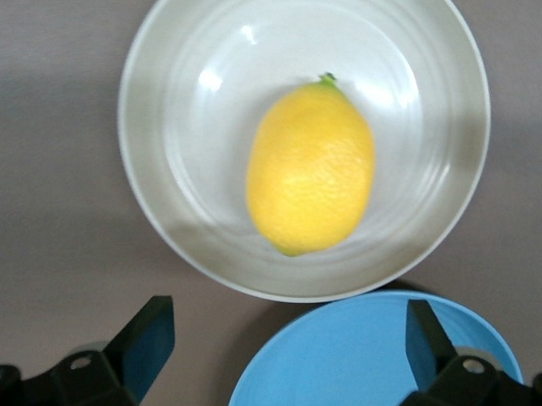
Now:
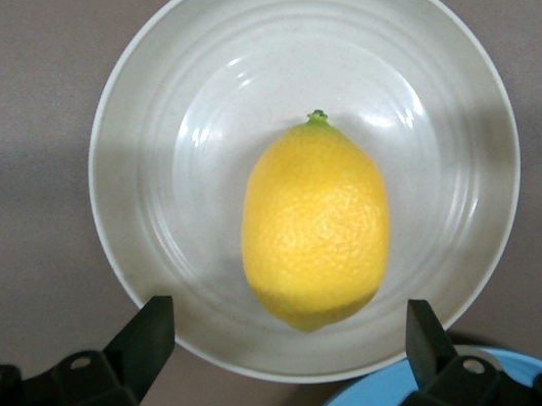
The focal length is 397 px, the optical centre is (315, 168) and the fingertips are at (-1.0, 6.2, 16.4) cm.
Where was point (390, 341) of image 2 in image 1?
[354, 278]
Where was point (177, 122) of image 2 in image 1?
[201, 62]
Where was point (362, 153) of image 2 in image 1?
[360, 116]
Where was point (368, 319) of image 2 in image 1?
[339, 258]
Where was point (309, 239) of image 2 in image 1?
[309, 177]
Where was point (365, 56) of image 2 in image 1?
[376, 33]
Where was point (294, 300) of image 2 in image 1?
[288, 224]
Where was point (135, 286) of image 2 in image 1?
[146, 198]
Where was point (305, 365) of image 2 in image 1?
[281, 286]
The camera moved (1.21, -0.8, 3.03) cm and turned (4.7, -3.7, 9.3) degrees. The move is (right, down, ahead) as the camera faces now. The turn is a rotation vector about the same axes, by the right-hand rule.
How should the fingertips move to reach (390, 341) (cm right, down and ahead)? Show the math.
In image 1: (354, 278)
Lens distortion: small
Without the rotation = (354, 278) rotated by (-4.7, 3.7, -9.3) degrees = (402, 305)
Disparity in y = 305 − 341 = -36 px
Pixels from centre = 305 − 168 = 137 px
Depth = (focal length × move down − pixels from centre × move ahead) ÷ disparity = (397 × (-0.8) − 137 × 3.03) ÷ (-36) = (-317.6 − 415.11) ÷ (-36) = -732.71 ÷ (-36) = 20.4 cm
Right of the camera = (x − centre x) × depth ÷ focal length = (390 − 315) × 20.4 ÷ 397 = 3.9 cm
Down from the camera = (y − centre y) × depth ÷ focal length = (341 − 168) × 20.4 ÷ 397 = 8.9 cm
From the fingertips = (right, down, depth) − fingertips = (3.9, 8.9, 20.4) − (-1.0, 6.2, 16.4) = (4.9, 2.7, 4.0) cm
If I closed now, would that point be between the fingertips? no
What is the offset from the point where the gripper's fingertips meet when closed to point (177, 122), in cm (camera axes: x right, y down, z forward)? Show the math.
In image 1: (201, 62)
Lens distortion: small
Without the rotation = (201, 62) rotated by (-4.7, 3.7, -9.3) degrees = (217, 115)
Disparity in x = 217 − 177 = 40 px
Pixels from centre = 217 − 315 = -98 px
Depth = (focal length × move right − pixels from centre × move ahead) ÷ disparity = (397 × 1.21 − (-98) × 3.03) ÷ 40 = (480.37 − (-296.94)) ÷ 40 = 777.31 ÷ 40 = 19.4 cm
Right of the camera = (x − centre x) × depth ÷ focal length = (177 − 315) × 19.4 ÷ 397 = -6.7 cm
Down from the camera = (y − centre y) × depth ÷ focal length = (122 − 168) × 19.4 ÷ 397 = -2.2 cm
From the fingertips = (right, down, depth) − fingertips = (-6.7, -2.2, 19.4) − (-1.0, 6.2, 16.4) = (-5.7, -8.4, 3.0) cm
If I closed now, would that point be between the fingertips? no
